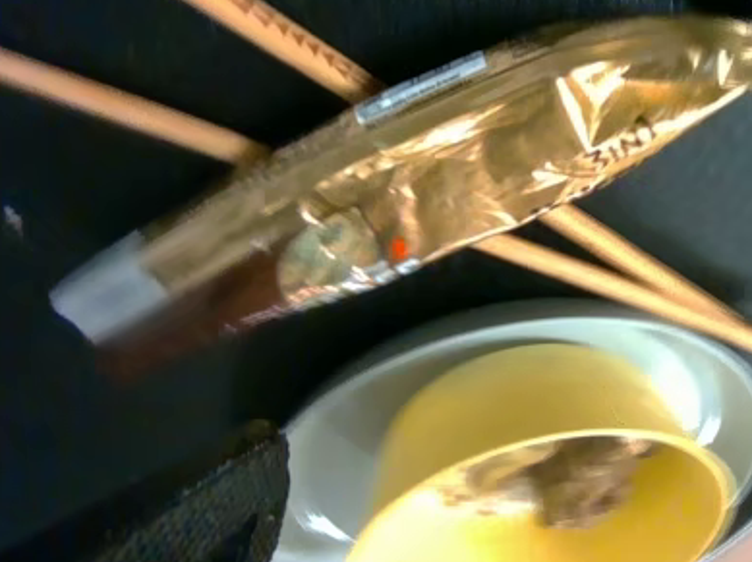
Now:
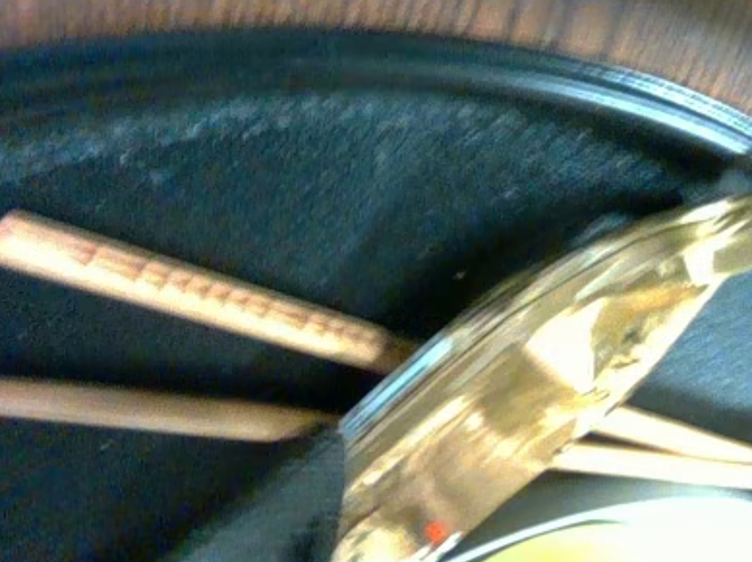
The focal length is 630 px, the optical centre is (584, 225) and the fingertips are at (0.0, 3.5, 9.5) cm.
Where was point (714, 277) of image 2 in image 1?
[732, 83]
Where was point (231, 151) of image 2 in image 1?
out of view
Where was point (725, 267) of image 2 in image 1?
[743, 79]
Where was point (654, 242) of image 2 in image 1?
[688, 33]
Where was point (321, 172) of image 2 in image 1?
out of view
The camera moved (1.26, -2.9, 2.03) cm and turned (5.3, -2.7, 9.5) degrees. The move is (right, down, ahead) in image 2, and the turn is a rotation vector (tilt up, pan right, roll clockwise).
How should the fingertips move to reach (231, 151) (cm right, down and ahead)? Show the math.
Same point in image 1: out of view, so can't triangulate
Estimated depth ≈ 11.0 cm
Right of the camera = (x - centre x) × depth / focal length = (231 - 584) × 11.0 / 630 = -6.2 cm
Down from the camera = (y - centre y) × depth / focal length = (151 - 225) × 11.0 / 630 = -1.3 cm
Offset = (right, down, depth) - fingertips = (-6.2, -1.3, 11.0) - (0.0, 3.5, 9.5) = (-6.2, -4.8, 1.5) cm
If I closed now, would that point be between the fingertips? no
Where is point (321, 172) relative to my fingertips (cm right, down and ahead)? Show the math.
Same point in image 1: out of view, so can't triangulate
Estimated depth ≈ 11.6 cm
Right of the camera = (x - centre x) × depth / focal length = (321 - 584) × 11.6 / 630 = -4.8 cm
Down from the camera = (y - centre y) × depth / focal length = (172 - 225) × 11.6 / 630 = -1.0 cm
Offset = (right, down, depth) - fingertips = (-4.8, -1.0, 11.6) - (0.0, 3.5, 9.5) = (-4.8, -4.5, 2.1) cm
If I closed now, would that point be between the fingertips? no
